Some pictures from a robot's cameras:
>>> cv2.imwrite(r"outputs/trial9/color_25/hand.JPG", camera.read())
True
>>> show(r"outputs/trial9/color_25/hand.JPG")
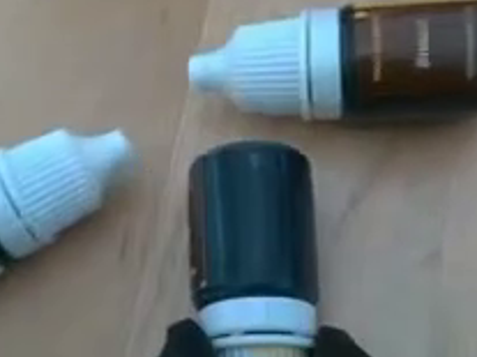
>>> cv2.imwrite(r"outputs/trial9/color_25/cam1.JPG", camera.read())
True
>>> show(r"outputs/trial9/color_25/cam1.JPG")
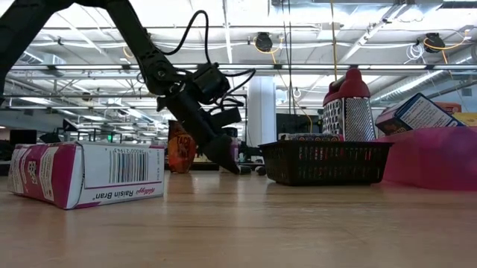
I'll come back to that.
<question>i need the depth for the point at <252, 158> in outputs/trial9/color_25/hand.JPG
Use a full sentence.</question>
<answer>The point at <252, 158> in outputs/trial9/color_25/hand.JPG lies at roughly 4.2 in from the camera.</answer>
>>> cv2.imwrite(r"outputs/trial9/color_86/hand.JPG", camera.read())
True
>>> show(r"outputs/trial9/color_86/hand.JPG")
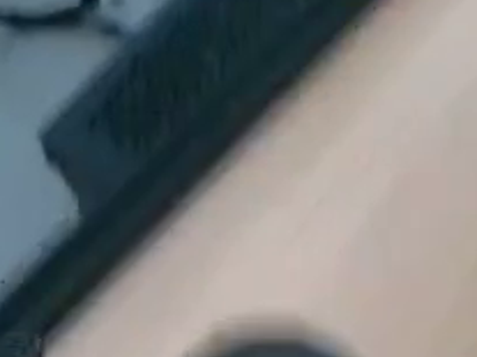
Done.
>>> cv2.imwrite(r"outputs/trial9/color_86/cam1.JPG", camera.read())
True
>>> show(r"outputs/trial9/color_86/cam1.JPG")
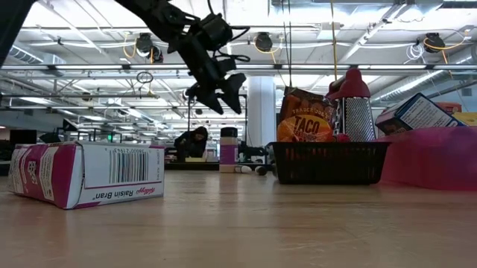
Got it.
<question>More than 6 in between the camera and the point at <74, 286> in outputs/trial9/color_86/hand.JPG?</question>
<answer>Yes</answer>
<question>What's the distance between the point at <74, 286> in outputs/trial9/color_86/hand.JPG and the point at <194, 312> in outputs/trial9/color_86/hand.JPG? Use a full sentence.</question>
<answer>Measured in 3D, the distance from the point at <74, 286> in outputs/trial9/color_86/hand.JPG to the point at <194, 312> in outputs/trial9/color_86/hand.JPG is 1.8 in.</answer>
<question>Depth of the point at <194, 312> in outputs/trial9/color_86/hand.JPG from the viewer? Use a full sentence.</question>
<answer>Along the camera's viewing axis, the point at <194, 312> in outputs/trial9/color_86/hand.JPG is 10.6 in out.</answer>
